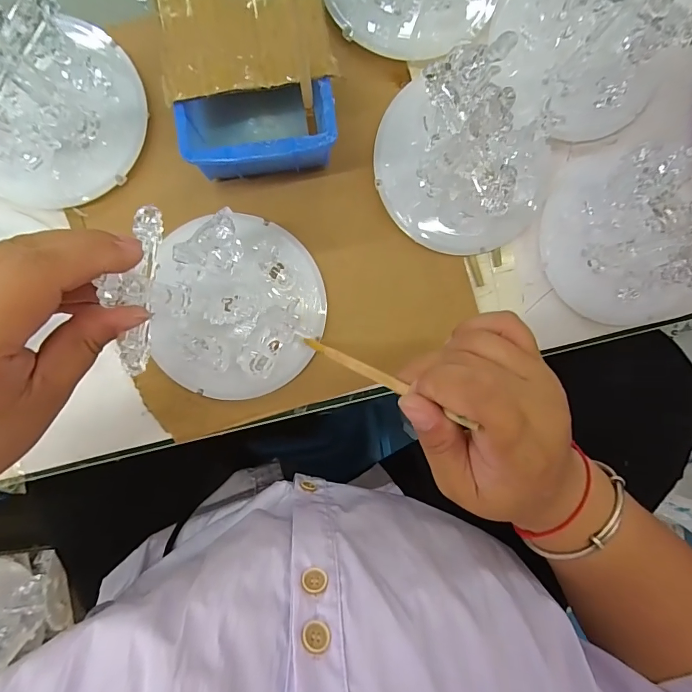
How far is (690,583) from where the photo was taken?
239 millimetres

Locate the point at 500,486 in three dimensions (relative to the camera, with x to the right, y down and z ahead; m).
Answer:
(0.066, 0.060, 0.176)

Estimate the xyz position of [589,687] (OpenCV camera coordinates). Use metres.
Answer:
(0.109, 0.152, 0.184)

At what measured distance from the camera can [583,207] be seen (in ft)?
1.020

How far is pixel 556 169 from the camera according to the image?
12.39 inches

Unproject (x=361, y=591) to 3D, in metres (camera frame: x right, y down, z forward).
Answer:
(0.008, 0.121, 0.203)

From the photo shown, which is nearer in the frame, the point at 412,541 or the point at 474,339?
the point at 474,339

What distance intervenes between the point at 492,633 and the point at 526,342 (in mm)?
137

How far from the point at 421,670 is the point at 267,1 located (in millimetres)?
356

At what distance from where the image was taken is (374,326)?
31.3cm

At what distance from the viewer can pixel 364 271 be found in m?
0.311

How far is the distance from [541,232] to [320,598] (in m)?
0.288

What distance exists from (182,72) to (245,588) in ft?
0.944

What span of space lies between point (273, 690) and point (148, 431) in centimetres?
19.1

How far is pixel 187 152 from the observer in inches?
9.78

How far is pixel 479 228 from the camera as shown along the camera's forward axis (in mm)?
304

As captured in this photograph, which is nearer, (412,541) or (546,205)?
(412,541)

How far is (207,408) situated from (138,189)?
0.166 m

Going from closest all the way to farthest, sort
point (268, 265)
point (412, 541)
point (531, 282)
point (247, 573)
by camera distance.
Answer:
1. point (247, 573)
2. point (412, 541)
3. point (268, 265)
4. point (531, 282)

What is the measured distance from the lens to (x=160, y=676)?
163 millimetres

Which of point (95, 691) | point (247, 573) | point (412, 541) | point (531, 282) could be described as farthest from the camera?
point (531, 282)

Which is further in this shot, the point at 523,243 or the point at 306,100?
the point at 523,243

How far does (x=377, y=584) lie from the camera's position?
0.206 meters
